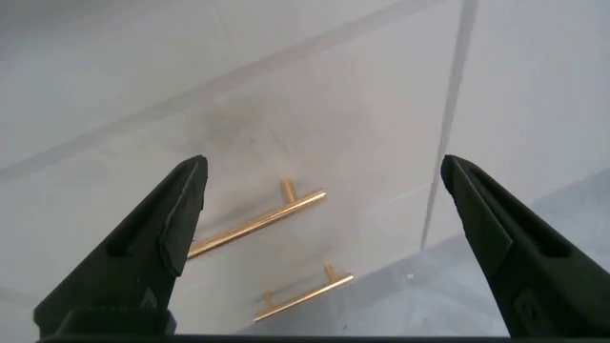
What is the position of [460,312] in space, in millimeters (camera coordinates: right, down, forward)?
(300, 273, 603)

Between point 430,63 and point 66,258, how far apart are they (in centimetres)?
33.4

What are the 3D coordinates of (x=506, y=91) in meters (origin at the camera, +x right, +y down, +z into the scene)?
(0.193, -0.077, 0.300)

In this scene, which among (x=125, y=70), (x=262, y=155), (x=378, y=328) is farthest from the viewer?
(x=378, y=328)

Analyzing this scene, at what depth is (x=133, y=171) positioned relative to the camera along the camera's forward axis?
0.22m

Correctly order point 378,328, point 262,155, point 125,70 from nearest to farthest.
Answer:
point 125,70, point 262,155, point 378,328

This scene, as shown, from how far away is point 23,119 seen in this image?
0.571 feet

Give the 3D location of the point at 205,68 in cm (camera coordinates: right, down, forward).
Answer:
(-6.0, -6.3, 18.8)

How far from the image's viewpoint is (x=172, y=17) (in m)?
0.16

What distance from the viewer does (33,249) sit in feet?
0.78

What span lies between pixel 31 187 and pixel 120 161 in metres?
0.06

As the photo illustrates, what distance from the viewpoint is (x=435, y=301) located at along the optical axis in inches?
24.63

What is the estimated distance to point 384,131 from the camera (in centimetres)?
28.0

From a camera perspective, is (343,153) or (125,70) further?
(343,153)

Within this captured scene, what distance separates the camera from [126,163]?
215 millimetres

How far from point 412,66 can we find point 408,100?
1.24 inches

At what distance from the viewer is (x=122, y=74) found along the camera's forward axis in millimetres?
175

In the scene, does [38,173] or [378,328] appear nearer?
[38,173]

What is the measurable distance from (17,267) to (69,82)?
176 mm

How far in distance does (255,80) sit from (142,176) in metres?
0.11

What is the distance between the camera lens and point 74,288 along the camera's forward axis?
67 millimetres

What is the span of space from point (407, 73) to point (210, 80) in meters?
0.15
